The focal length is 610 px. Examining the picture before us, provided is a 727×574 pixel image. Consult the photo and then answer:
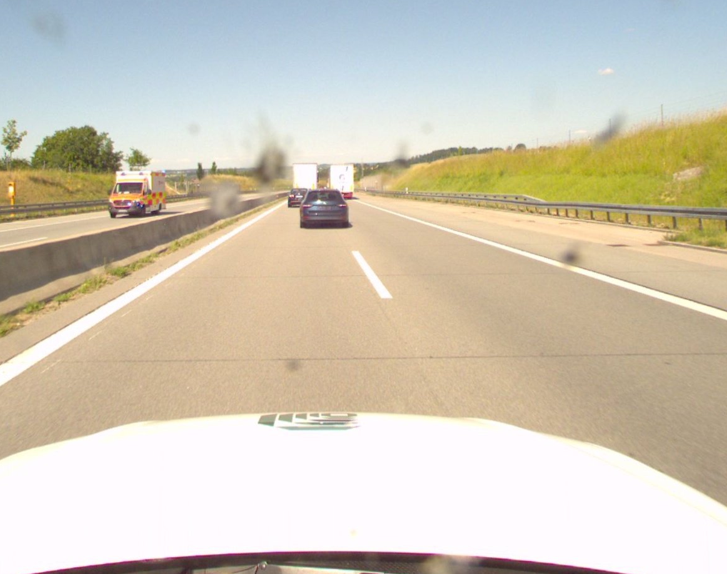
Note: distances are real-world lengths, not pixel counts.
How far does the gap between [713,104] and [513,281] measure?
75.6 feet

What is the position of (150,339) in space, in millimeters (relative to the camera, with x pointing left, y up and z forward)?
(2181, -510, 6110)

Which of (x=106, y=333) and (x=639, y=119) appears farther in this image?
(x=639, y=119)

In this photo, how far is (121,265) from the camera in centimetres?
1062

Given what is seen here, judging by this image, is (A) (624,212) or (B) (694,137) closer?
(A) (624,212)

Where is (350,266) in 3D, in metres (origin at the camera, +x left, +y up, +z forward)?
(0.30, 0.43, 11.68)

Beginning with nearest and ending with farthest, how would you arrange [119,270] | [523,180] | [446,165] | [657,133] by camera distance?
1. [119,270]
2. [657,133]
3. [523,180]
4. [446,165]

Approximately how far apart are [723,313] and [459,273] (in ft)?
13.5

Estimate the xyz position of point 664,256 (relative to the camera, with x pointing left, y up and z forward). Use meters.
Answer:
(-6.04, 0.72, 13.18)

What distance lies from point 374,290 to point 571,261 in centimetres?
509

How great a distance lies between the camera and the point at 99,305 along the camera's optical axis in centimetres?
793

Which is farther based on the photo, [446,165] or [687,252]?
[446,165]

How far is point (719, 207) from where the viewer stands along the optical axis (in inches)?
784

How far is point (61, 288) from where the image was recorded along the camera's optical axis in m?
8.59

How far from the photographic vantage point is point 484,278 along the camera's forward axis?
10.1 m

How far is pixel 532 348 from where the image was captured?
592 cm

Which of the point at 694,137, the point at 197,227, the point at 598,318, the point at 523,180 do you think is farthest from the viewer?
the point at 523,180

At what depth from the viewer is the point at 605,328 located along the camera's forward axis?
682cm

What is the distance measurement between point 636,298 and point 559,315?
1735 mm

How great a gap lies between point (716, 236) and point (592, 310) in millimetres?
10399

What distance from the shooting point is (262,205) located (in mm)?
44960

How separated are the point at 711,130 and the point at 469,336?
79.5 ft

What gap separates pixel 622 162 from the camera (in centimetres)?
2995
